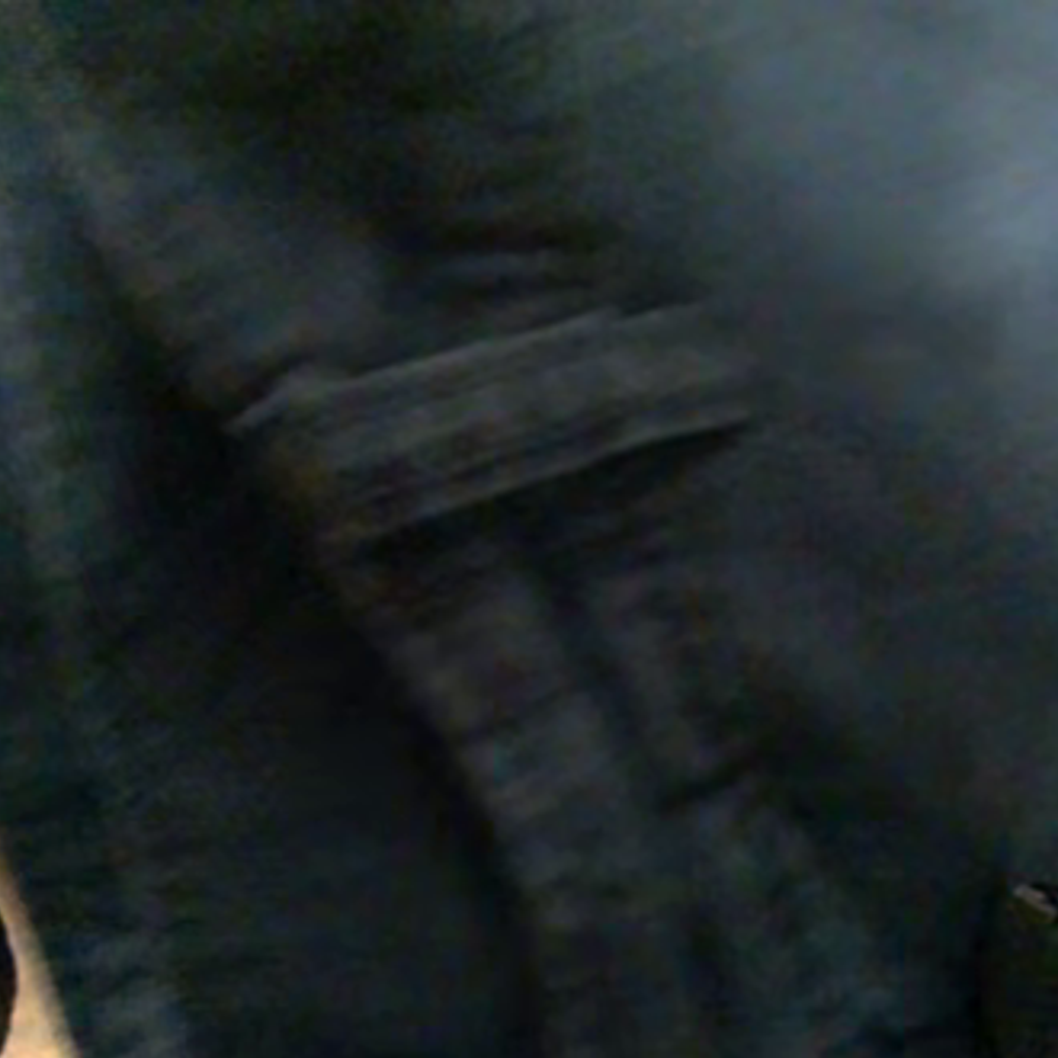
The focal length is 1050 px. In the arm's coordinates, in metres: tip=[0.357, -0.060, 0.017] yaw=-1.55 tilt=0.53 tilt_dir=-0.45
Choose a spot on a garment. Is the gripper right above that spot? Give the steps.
Garment: pixel (553, 662)
Where the gripper would land: (440, 878)
Offset right in the image ~ 0.014 m
Offset up in the image ~ 0.025 m
Image right, in the arm's axes = (cos(yaw), sin(yaw)) = (cos(-1.55), sin(-1.55)) = (0.021, -1.000)
Image up, in the arm's axes = (-sin(yaw), cos(yaw)) = (1.000, 0.021)
Move = offset right * image right + offset up * image up = 0.014 * (0.021, -1.000) + 0.025 * (1.000, 0.021) = (0.025, -0.013) m
Goal = tip + move = (0.357, -0.060) + (0.025, -0.013) = (0.382, -0.073) m
Length of the move = sqrt(0.025**2 + (-0.013)**2) = 0.028 m
Lined up (within 0.02 m)? 0.028 >= 0.02, so no
